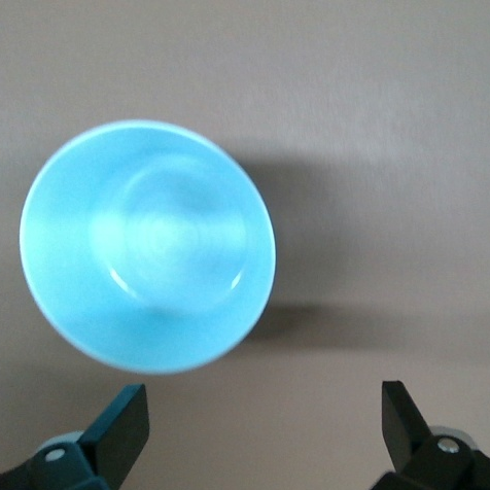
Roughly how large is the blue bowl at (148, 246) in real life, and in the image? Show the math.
Actual span ≈ 12.5 cm
Opposite edges: (147, 120), (147, 373)
Span in pixels = 373 - 120 = 253 px
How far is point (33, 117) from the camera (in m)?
0.22
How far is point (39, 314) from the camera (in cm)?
24.4
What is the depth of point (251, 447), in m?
0.26
